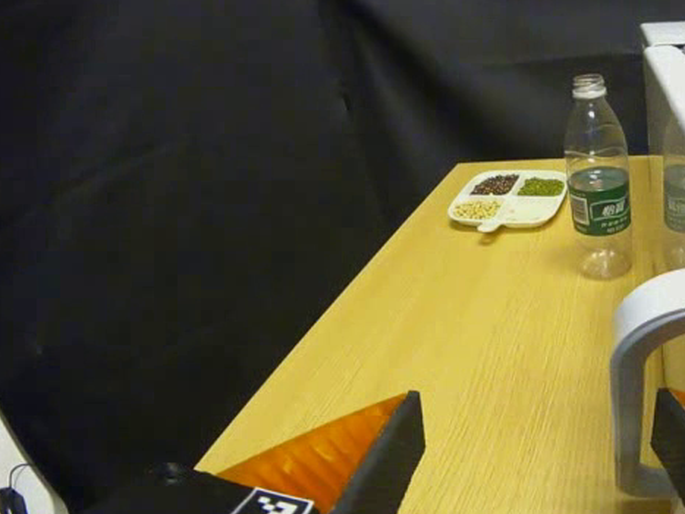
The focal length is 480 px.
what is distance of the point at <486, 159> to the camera 80.5 cm.
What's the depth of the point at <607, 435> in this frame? 25.4 cm.
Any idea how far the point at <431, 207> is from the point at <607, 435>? 45.1 cm.
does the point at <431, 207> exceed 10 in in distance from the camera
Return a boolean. True
